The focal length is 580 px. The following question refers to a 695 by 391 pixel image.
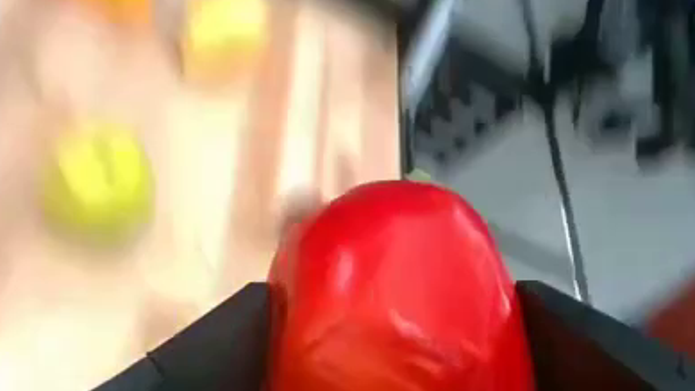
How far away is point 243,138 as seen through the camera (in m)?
0.540

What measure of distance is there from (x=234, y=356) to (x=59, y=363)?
0.342m

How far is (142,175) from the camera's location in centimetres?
39.1

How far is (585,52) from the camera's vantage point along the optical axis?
29.83 inches

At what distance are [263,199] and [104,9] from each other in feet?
0.729

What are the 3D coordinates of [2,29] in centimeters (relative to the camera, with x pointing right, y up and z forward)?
(-27.2, 13.1, 45.7)

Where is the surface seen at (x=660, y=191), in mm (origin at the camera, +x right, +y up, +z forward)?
(1647, 18, 3033)

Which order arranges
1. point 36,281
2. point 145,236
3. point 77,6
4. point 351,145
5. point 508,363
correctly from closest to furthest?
point 508,363
point 36,281
point 145,236
point 77,6
point 351,145

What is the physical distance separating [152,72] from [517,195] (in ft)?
6.539

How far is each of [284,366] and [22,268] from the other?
14.05 inches

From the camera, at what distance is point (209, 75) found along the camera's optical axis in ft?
1.819

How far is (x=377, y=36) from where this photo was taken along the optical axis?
749 mm

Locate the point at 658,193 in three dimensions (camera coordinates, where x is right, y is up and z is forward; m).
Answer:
(1.624, 0.009, 3.007)

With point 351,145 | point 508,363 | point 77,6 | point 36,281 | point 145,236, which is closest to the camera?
point 508,363

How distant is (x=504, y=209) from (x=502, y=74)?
4.881 feet

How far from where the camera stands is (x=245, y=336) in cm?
8.3

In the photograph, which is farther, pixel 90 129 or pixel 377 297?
pixel 90 129

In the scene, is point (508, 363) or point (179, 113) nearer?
point (508, 363)

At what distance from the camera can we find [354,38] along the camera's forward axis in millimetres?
716

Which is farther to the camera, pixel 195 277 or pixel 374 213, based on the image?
pixel 195 277

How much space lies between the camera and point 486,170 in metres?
2.285

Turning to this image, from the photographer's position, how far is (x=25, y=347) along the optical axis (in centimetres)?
35.7
